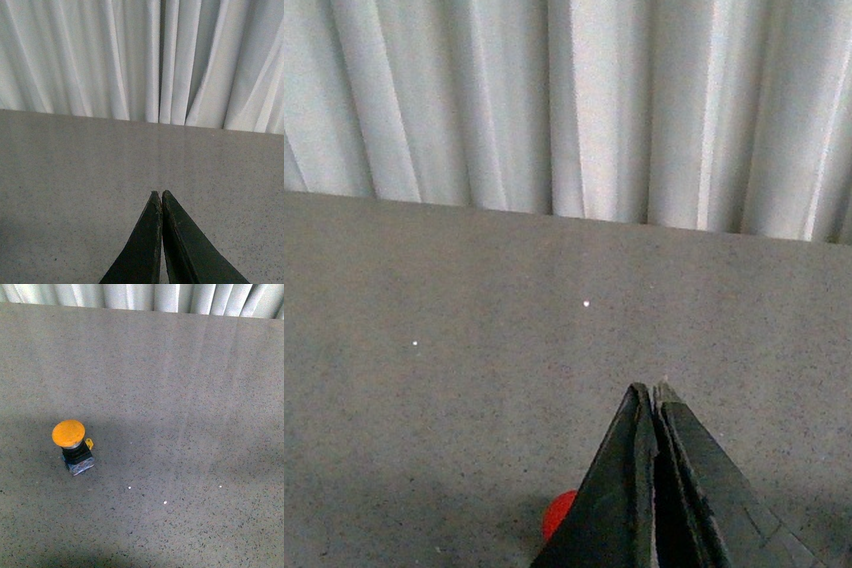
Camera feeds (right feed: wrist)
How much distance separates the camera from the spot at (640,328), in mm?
I'd say 520 millimeters.
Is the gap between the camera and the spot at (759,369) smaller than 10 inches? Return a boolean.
false
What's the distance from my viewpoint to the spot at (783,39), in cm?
The camera is 55.2 centimeters from the spot at (783,39).
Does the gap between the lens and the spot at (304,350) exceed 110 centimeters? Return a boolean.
false
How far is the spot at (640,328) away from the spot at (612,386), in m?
Around 0.090 meters.
